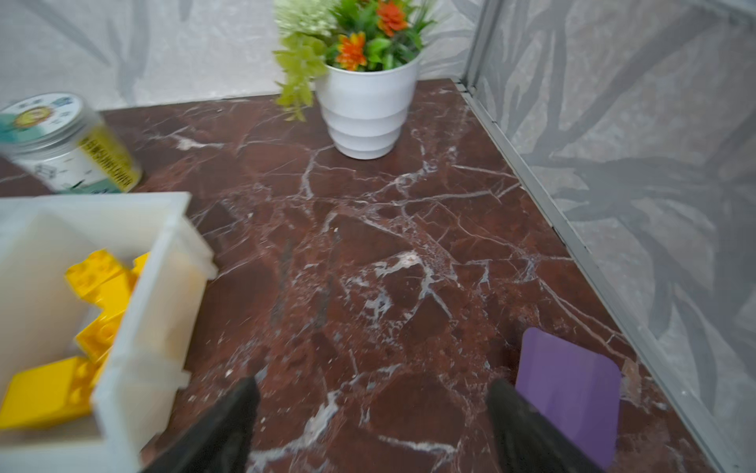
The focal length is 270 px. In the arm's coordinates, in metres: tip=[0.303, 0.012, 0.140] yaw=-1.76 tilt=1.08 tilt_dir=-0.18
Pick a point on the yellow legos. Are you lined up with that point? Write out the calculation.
Yellow legos: pixel (102, 287)
Where the gripper would land, going straight down: (368, 415)
Offset right in the image ≈ -0.213 m
Offset up in the image ≈ 0.082 m
Image right, in the arm's axes = (cos(yaw), sin(yaw)) = (cos(-1.76), sin(-1.76)) = (-0.188, -0.982)
Image up, in the arm's axes = (-sin(yaw), cos(yaw)) = (0.982, -0.188)
Move = offset right · image right + offset up · image up = -0.213 · (-0.188, -0.982) + 0.082 · (0.982, -0.188) = (0.121, 0.194) m
Goal = tip + move = (0.303, 0.012) + (0.121, 0.194) = (0.424, 0.206) m
Length of the move = √(0.121² + 0.194²) = 0.229 m
Lined up (within 0.02 m)? 0.229 ≥ 0.02, so no
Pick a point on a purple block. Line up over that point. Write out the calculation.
Purple block: pixel (568, 389)
Where the gripper would land, going straight down: (368, 415)
Offset right in the image ≈ 0.154 m
Offset up in the image ≈ 0.013 m
Image right, in the arm's axes = (cos(yaw), sin(yaw)) = (cos(-1.76), sin(-1.76)) = (-0.188, -0.982)
Image up, in the arm's axes = (-sin(yaw), cos(yaw)) = (0.982, -0.188)
Move = offset right · image right + offset up · image up = 0.154 · (-0.188, -0.982) + 0.013 · (0.982, -0.188) = (-0.016, -0.154) m
Goal = tip + move = (0.303, 0.012) + (-0.016, -0.154) = (0.287, -0.142) m
Length of the move = √((-0.016)² + (-0.154)²) = 0.155 m
Lined up to begin with (within 0.02 m)? 0.155 ≥ 0.02, so no
